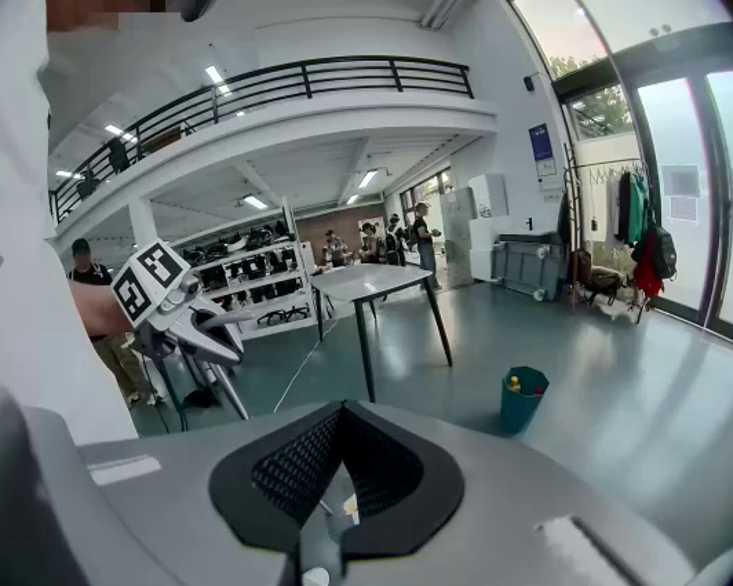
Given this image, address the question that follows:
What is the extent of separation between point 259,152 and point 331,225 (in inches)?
113.16

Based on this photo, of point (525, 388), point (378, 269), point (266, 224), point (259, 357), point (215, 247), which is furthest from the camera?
point (266, 224)

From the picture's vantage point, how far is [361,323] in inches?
44.10

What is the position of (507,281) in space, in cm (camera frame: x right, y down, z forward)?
(198.2, -17.1, 267.6)

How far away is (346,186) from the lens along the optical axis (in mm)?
4566

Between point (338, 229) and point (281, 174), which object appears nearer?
point (281, 174)

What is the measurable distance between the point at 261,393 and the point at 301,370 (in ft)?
1.305

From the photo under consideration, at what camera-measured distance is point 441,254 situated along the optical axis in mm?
4753

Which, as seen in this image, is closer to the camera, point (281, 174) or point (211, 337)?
point (211, 337)

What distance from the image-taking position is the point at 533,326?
1662 millimetres

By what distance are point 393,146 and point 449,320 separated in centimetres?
320.0

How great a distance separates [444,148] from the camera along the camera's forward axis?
3.613m

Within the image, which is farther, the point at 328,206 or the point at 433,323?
the point at 328,206

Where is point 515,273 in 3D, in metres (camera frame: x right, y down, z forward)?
(1.998, -0.273, 2.512)

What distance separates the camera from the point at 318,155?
308.9 centimetres

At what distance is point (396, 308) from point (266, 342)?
69.14 inches

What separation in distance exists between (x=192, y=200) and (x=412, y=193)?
4.820 m

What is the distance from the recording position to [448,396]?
45.99 inches

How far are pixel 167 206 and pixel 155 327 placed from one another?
452.0 centimetres

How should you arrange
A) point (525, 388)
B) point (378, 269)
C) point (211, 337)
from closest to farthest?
point (211, 337)
point (525, 388)
point (378, 269)

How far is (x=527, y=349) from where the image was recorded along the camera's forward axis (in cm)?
139.7

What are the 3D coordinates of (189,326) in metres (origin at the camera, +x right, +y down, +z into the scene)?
(-0.225, 0.040, 0.210)

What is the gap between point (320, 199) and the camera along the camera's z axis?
4.703 metres
